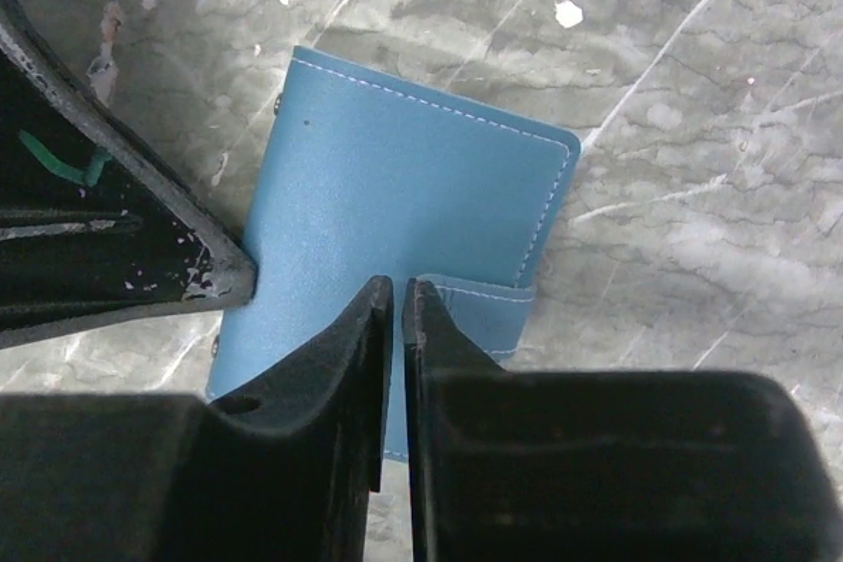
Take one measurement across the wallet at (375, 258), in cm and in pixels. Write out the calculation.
Real size ≈ 8.1 cm
Endpoints: (247, 219), (530, 307)
Apparent size = √((530 - 247)² + (307 - 219)²) = 296 px
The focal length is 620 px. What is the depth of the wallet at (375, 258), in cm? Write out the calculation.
Distance = focal length · real size / apparent size = 620 · 8.1 / 296 = 17.0 cm
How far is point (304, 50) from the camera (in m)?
0.159
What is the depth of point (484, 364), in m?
0.095
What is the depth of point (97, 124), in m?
0.125
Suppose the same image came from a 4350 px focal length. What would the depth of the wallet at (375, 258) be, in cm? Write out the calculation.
Distance = focal length · real size / apparent size = 4350 · 8.1 / 296 = 119.0 cm
